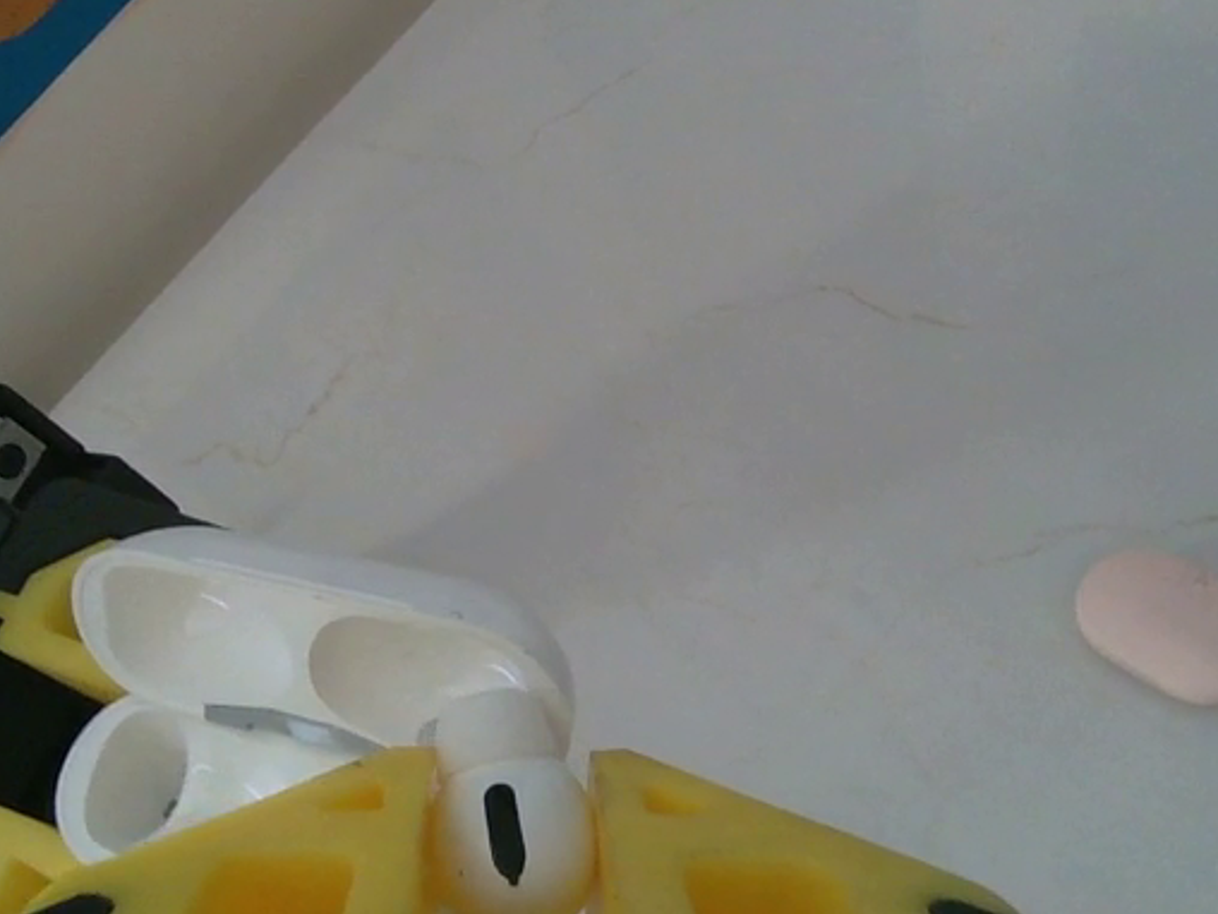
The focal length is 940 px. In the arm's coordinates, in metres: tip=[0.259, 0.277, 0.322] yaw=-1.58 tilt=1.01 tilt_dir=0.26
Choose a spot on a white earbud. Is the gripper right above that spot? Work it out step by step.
White earbud: pixel (507, 809)
Spot straight below the gripper: (516, 796)
Offset right in the picture: about 0.004 m
Offset up in the picture: about -0.004 m
Picture right, in the arm's axes = (cos(yaw), sin(yaw)) = (cos(-1.58), sin(-1.58)) = (-0.009, -1.000)
Picture up, in the arm's axes = (-sin(yaw), cos(yaw)) = (1.000, -0.009)
Move = offset right * picture right + offset up * picture up = 0.004 * (-0.009, -1.000) + (-0.004) * (1.000, -0.009) = (-0.004, -0.004) m
New position = tip + move = (0.259, 0.277) + (-0.004, -0.004) = (0.255, 0.273) m
Length of the move = sqrt((-0.004)^2 + (-0.004)^2) = 0.006 m
Lined up (within 0.02 m)? 0.006 < 0.02, so yes
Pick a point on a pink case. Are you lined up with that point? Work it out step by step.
Pink case: pixel (1176, 624)
Spot straight below the gripper: (516, 796)
Offset right in the picture: about 0.127 m
Offset up in the picture: about 0.087 m
Picture right, in the arm's axes = (cos(yaw), sin(yaw)) = (cos(-1.58), sin(-1.58)) = (-0.009, -1.000)
Picture up, in the arm's axes = (-sin(yaw), cos(yaw)) = (1.000, -0.009)
Move = offset right * picture right + offset up * picture up = 0.127 * (-0.009, -1.000) + 0.087 * (1.000, -0.009) = (0.086, -0.128) m
New position = tip + move = (0.259, 0.277) + (0.086, -0.128) = (0.345, 0.149) m
Length of the move = sqrt(0.086^2 + (-0.128)^2) = 0.154 m
Lined up (within 0.02 m)? 0.154 >= 0.02, so no
